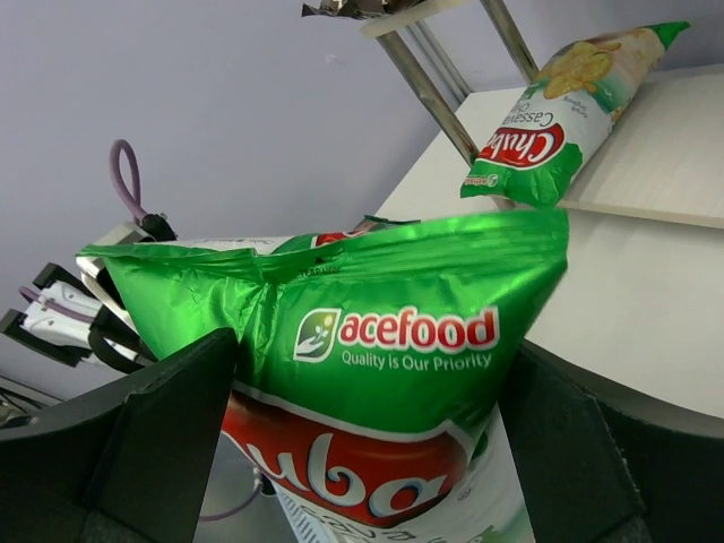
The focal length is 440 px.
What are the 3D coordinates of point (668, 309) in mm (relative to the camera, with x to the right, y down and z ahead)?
(311, 34, 452)

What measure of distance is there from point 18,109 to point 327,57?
1.726ft

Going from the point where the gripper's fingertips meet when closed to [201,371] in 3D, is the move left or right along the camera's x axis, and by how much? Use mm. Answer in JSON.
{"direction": "left", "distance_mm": 42}

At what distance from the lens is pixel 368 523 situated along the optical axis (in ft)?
0.433

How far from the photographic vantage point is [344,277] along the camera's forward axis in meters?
0.131

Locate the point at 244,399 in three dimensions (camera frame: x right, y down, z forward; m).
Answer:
(-0.038, 0.039, 0.139)

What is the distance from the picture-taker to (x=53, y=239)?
2.416ft

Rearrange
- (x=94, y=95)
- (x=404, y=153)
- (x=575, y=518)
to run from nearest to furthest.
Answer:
(x=575, y=518) → (x=94, y=95) → (x=404, y=153)

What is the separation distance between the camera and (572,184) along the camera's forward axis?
21.61 inches

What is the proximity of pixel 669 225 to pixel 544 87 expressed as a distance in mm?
224

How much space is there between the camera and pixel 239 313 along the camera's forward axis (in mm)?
146

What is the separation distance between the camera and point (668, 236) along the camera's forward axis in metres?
0.497

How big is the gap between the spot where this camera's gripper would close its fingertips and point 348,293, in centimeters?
2.8

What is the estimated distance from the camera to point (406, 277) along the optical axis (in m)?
0.120

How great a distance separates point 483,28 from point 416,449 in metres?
0.898

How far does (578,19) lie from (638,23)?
9.1 cm

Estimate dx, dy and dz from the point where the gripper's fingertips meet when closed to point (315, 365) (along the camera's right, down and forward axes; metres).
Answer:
(-0.012, 0.005, -0.027)

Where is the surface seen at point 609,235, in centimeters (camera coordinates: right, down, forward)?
(30.3, -5.1, 54.9)

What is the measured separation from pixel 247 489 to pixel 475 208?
59.9 centimetres

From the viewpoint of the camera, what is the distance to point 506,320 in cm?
10.5

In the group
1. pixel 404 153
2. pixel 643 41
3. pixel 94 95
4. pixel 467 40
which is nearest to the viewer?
pixel 643 41

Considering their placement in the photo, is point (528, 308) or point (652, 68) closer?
point (528, 308)

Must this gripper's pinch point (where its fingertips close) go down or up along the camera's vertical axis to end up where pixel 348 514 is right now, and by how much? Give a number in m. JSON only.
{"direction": "down", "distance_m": 0.051}

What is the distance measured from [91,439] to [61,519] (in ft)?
0.038

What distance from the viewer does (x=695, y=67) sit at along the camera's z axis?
58.8cm

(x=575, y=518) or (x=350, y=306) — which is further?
(x=350, y=306)

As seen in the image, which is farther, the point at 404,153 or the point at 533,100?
the point at 404,153
